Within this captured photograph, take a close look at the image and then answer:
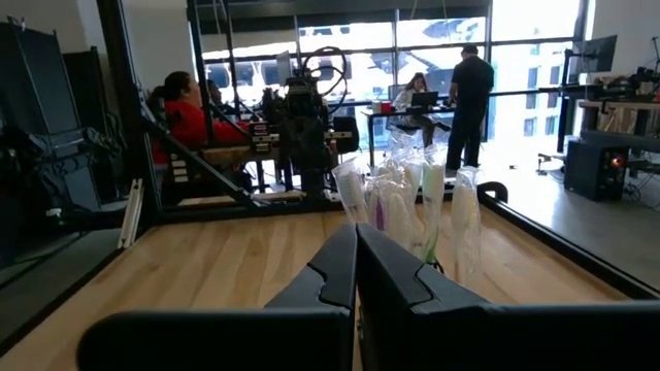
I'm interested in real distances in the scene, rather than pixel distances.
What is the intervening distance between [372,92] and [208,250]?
4.183 metres

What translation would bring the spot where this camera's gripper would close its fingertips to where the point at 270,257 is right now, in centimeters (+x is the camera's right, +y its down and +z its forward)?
(-10.8, 10.7, 45.0)

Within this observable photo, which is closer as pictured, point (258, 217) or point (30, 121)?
point (258, 217)

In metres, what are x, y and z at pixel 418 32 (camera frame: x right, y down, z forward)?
(1.157, -1.948, 4.320)

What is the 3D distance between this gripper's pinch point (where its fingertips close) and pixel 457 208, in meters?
0.149

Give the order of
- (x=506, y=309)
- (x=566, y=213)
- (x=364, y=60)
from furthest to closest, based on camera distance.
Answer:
1. (x=364, y=60)
2. (x=566, y=213)
3. (x=506, y=309)

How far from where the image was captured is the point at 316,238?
61.3 centimetres

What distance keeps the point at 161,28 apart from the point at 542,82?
464.4cm

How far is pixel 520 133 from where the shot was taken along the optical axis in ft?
14.708

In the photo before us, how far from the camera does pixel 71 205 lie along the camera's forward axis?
772mm

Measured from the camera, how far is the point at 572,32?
13.635 feet

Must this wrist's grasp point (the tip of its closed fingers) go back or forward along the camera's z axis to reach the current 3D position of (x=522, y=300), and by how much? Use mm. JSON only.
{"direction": "forward", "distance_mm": 292}

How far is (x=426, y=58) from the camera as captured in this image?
14.453 feet

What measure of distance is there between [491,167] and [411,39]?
6.332 ft

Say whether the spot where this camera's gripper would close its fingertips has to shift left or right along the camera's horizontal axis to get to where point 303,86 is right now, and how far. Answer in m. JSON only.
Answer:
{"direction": "left", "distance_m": 0.054}

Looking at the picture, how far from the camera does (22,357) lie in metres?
0.365

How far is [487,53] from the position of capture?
14.249 feet

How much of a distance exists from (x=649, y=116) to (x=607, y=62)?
0.958 metres

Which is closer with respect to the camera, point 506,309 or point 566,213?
point 506,309

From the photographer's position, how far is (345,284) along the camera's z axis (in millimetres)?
65

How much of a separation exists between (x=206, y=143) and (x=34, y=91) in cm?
178.7

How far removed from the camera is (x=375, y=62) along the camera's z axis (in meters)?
4.410

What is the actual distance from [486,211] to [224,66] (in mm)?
3684

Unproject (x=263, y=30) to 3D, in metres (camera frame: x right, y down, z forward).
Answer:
(-0.827, -1.914, 4.191)

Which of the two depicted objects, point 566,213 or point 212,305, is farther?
point 566,213

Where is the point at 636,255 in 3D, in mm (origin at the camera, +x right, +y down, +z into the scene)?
(1852, 440, 1987)

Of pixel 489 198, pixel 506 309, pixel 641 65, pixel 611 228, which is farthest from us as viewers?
pixel 641 65
